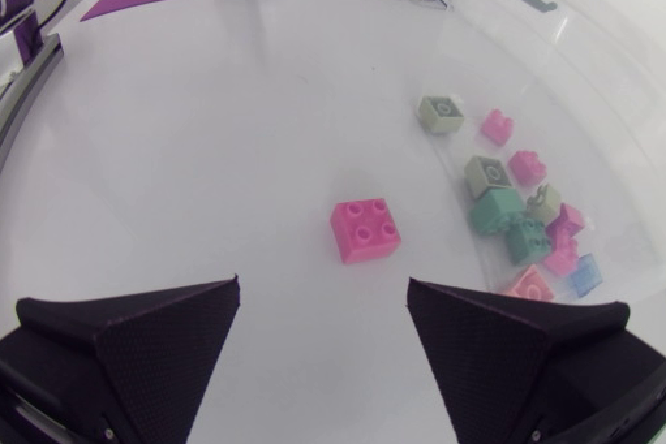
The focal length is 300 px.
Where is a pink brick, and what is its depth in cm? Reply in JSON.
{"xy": [369, 240], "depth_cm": 16.0}
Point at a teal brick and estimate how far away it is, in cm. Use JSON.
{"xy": [499, 206], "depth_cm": 18.0}
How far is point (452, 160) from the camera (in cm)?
24.7
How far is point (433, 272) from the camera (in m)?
0.181
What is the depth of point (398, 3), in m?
0.550
